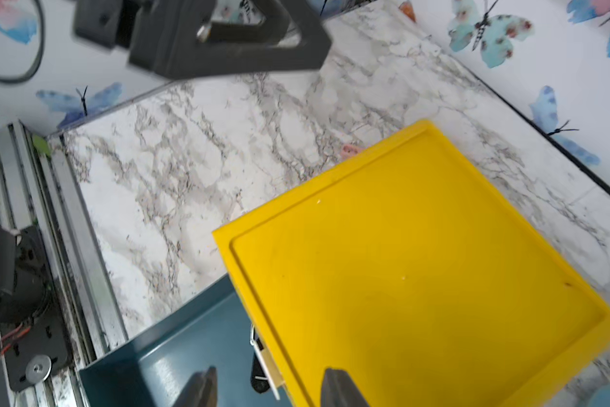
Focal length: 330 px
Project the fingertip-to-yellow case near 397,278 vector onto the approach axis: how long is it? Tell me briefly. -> Something like 0.115 meters.
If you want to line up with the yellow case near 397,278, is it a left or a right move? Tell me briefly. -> Confirmed: right.
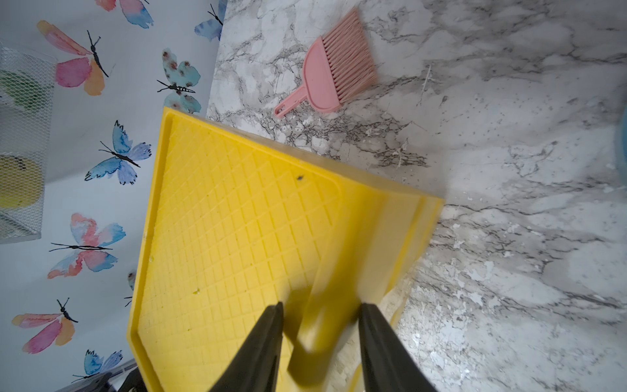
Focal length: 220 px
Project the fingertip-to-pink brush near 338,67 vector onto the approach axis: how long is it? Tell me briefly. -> Something like 0.316 meters.
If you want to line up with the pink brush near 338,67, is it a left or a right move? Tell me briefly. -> Confirmed: right.
